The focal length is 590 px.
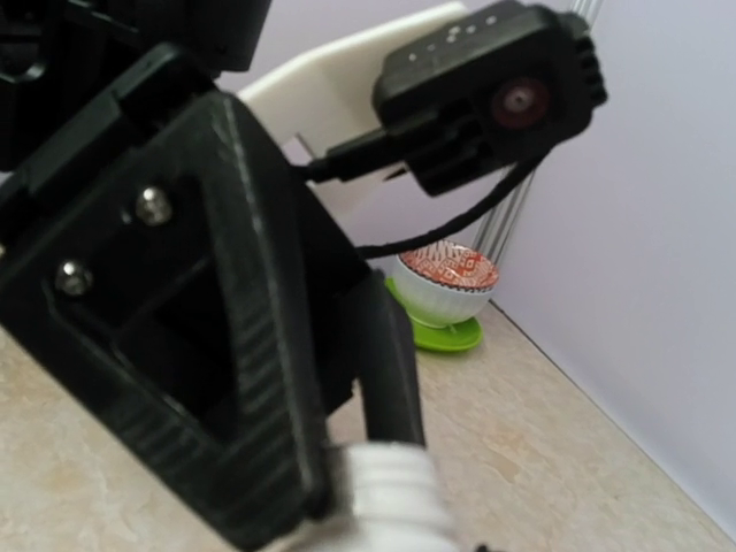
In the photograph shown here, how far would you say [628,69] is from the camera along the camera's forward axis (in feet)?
2.166

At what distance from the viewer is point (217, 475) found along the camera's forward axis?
78 mm

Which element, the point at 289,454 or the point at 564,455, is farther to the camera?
the point at 564,455

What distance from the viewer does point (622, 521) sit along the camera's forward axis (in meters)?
0.451

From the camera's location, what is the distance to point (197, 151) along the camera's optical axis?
10.1cm

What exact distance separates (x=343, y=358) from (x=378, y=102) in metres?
0.063

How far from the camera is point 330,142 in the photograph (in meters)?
0.154

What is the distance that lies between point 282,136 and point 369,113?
0.024m

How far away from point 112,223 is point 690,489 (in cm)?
62.4

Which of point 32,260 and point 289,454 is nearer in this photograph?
point 289,454

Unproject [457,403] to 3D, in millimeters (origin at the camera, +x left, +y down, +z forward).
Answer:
(-90, 120, 546)

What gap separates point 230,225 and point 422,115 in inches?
2.33

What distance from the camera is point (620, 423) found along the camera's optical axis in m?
0.634

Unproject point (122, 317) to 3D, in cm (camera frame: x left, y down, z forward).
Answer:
(4.7, 0.8, 11.0)

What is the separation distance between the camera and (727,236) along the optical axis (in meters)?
0.539

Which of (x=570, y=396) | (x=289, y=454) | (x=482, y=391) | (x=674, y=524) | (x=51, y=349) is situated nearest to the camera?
(x=289, y=454)

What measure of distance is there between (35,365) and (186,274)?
0.367m

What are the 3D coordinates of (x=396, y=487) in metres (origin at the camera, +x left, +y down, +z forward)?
(-0.005, 0.033, 0.088)

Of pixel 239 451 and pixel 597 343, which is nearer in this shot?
pixel 239 451

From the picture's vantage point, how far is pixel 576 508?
45.1cm

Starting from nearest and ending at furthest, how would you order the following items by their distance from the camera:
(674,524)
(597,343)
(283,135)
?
1. (283,135)
2. (674,524)
3. (597,343)

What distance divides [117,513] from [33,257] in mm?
270

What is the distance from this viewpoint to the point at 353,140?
0.146 m
